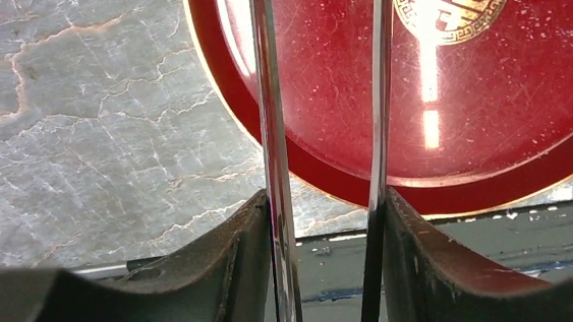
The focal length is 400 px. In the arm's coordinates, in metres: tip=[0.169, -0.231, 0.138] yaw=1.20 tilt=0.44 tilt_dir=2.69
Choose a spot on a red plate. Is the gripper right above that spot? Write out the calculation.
Red plate: pixel (521, 68)
Where the gripper would land: (320, 100)
Gap right in the image ≈ 0.130 m
Gap up in the image ≈ 0.021 m
Image right, in the arm's axes = (cos(yaw), sin(yaw)) = (cos(1.20), sin(1.20)) = (0.362, 0.932)
Image up, in the arm's axes = (-sin(yaw), cos(yaw)) = (-0.932, 0.362)
Move = gap right * image right + gap up * image up = 0.130 * (0.362, 0.932) + 0.021 * (-0.932, 0.362) = (0.027, 0.129) m
Target = tip + move = (0.169, -0.231) + (0.027, 0.129) = (0.196, -0.102) m
Distance to move = sqrt(0.027^2 + 0.129^2) = 0.132 m
Lined up (within 0.02 m)? 0.132 >= 0.02, so no
